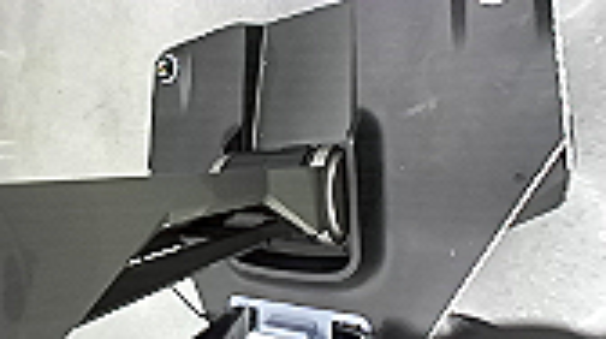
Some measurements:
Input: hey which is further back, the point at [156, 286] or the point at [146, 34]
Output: The point at [146, 34].
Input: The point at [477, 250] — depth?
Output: 359 mm.
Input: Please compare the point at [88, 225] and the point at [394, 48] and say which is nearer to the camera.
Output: The point at [88, 225].
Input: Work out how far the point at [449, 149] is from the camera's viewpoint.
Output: 381 mm.
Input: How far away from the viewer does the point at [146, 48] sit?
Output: 1031 mm.
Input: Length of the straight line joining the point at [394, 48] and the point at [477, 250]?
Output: 265 mm.
